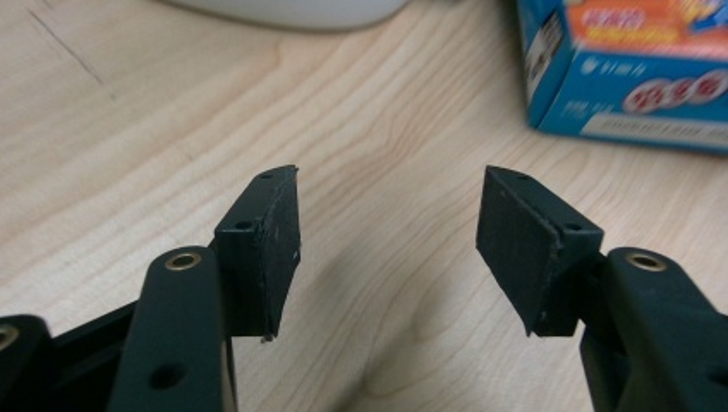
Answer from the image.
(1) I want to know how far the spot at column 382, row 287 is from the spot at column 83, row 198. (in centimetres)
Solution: 10.8 centimetres.
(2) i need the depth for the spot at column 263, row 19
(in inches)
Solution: 6.7 inches.
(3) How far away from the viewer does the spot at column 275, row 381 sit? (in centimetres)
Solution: 10.6 centimetres.
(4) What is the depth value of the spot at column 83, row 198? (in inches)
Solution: 5.1 inches.
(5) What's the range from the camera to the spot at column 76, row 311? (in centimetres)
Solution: 11.1 centimetres.
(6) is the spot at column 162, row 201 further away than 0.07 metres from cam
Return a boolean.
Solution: True
